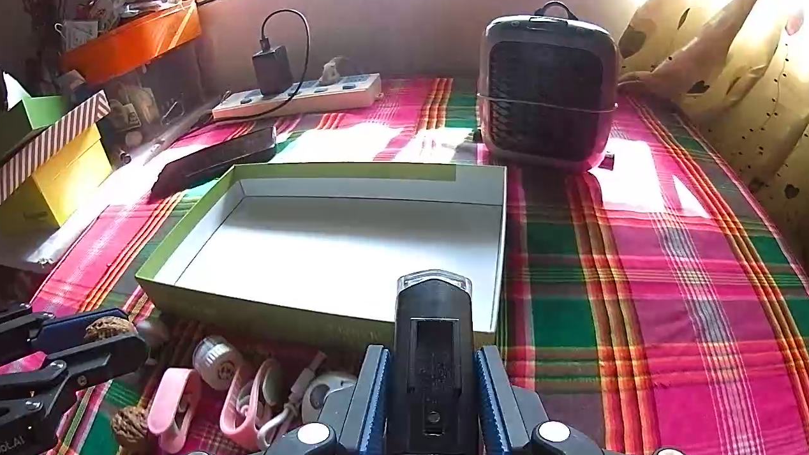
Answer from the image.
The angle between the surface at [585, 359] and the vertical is 90 degrees.
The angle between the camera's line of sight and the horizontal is 38 degrees.
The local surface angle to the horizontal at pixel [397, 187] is 85 degrees.
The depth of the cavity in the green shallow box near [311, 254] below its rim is 34 mm.
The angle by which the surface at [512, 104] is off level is 86 degrees.
